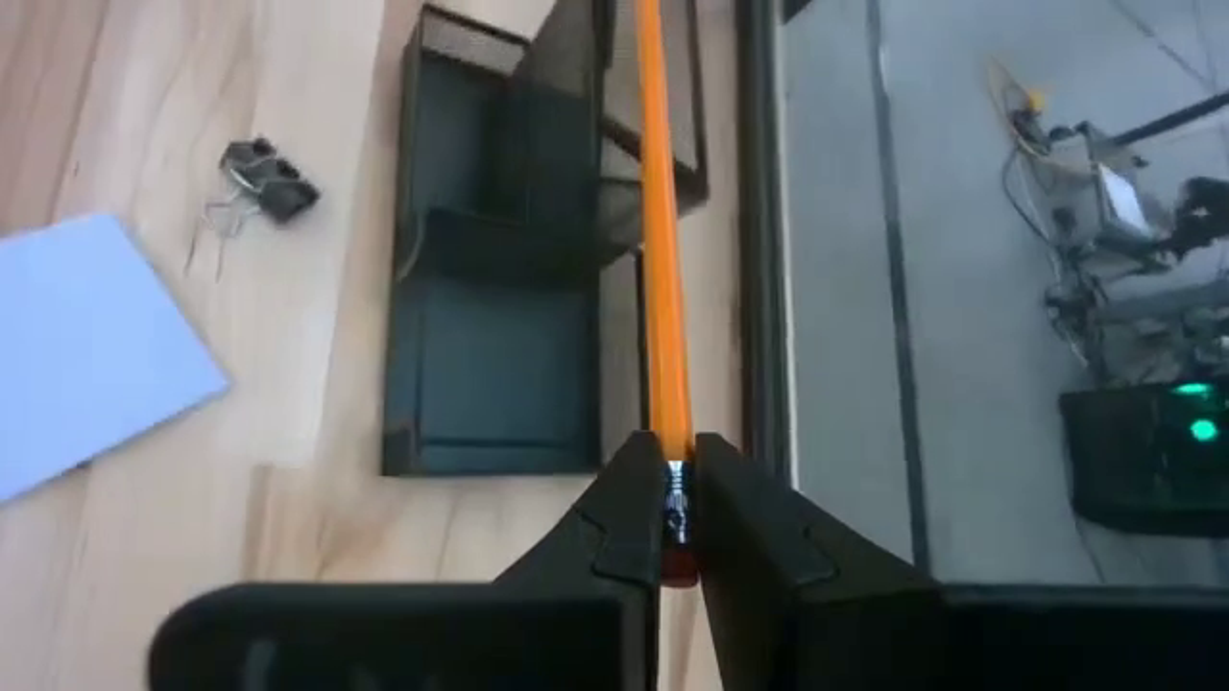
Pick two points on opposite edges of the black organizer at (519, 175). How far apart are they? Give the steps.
True size ≈ 20.5 cm
Edges: (503, 473), (528, 42)
Size in the image = √((528 - 503)² + (473 - 42)²) = 432 px
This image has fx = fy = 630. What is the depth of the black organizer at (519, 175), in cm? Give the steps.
Distance = focal length · true size / size in the image = 630 · 20.5 / 432 = 29.9 cm
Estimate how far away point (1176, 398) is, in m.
2.027
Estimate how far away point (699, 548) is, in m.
0.091
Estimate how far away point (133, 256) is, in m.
0.229
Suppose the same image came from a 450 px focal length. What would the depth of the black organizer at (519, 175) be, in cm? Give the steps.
Distance = focal length · true size / size in the image = 450 · 20.5 / 432 = 21.4 cm
